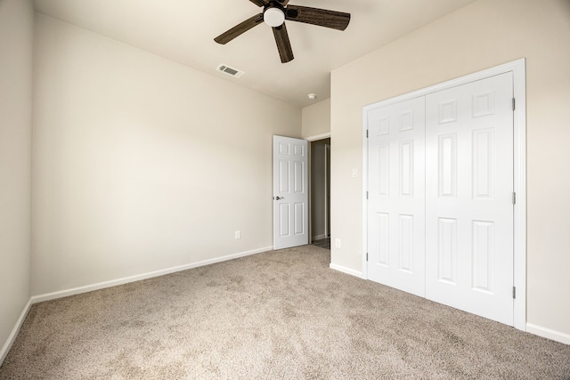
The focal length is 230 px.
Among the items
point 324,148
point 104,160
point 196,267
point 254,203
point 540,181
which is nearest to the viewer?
point 540,181

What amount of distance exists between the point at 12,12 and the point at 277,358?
300 centimetres

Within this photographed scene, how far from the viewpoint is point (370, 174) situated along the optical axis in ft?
9.09

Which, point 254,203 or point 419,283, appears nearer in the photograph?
point 419,283

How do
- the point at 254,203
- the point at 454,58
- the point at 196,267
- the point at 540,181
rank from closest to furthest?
the point at 540,181, the point at 454,58, the point at 196,267, the point at 254,203

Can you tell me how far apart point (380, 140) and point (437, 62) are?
2.86 feet

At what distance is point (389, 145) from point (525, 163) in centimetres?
110

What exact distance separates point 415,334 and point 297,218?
2849 mm

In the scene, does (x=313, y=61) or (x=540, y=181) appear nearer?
(x=540, y=181)

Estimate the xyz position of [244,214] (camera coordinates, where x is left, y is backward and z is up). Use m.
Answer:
(0.66, -3.78, -0.41)

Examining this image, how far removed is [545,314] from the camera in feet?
5.55

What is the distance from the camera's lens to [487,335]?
1.71 metres

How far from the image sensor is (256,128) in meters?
3.94

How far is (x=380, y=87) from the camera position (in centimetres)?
268

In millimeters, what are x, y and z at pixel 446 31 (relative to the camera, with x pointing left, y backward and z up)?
(-1519, -2178, 1490)

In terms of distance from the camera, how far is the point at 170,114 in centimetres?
302

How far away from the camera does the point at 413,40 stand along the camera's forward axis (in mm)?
2408

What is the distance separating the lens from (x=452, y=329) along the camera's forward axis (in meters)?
1.79

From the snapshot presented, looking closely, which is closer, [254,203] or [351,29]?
[351,29]

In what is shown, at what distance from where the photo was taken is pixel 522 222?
178 cm

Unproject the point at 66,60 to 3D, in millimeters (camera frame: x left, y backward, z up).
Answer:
(2200, -2332, 1308)

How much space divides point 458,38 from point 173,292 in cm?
371

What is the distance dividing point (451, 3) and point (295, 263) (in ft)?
10.8
